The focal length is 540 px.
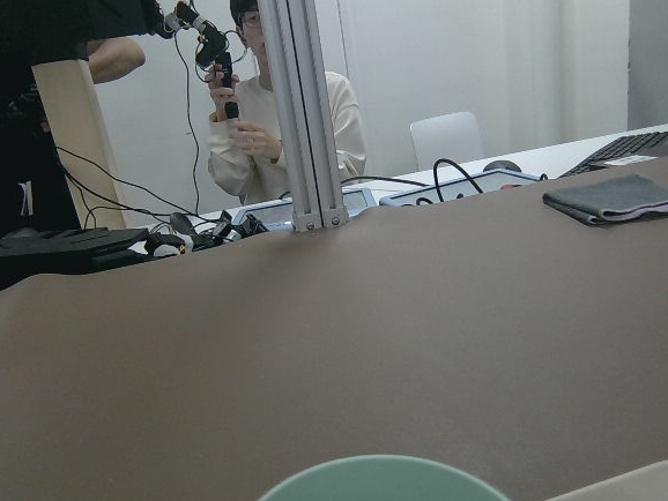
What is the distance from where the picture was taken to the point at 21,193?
1584 mm

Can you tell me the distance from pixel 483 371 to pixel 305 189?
0.379 meters

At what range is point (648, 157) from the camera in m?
0.945

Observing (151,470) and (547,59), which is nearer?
(151,470)

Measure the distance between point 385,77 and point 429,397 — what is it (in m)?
2.401

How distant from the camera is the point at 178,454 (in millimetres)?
306

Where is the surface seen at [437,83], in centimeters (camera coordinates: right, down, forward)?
(50.0, -80.8, 259.8)

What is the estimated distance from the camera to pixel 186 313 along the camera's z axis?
0.499 meters

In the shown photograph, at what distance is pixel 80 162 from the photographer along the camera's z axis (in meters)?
1.181

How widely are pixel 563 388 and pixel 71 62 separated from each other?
1.173 meters

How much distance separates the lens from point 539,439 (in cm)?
27.4

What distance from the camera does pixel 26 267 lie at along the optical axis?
0.685 m

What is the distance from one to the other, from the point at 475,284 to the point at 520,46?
2412 millimetres

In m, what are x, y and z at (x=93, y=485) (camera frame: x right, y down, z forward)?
(-0.131, 0.128, 0.292)

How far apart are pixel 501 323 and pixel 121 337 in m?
0.316

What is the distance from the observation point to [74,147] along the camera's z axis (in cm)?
117.4

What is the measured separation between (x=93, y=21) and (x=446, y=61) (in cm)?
184.5

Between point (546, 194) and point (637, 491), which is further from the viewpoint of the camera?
point (546, 194)

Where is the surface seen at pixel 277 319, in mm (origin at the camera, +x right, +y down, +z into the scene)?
(-47, 58, 456)

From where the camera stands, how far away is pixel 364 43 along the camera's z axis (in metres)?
2.475

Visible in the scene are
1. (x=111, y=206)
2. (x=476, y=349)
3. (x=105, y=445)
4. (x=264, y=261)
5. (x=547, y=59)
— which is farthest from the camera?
(x=547, y=59)

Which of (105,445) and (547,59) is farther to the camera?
(547,59)

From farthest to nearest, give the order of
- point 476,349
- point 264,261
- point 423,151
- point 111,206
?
1. point 423,151
2. point 111,206
3. point 264,261
4. point 476,349
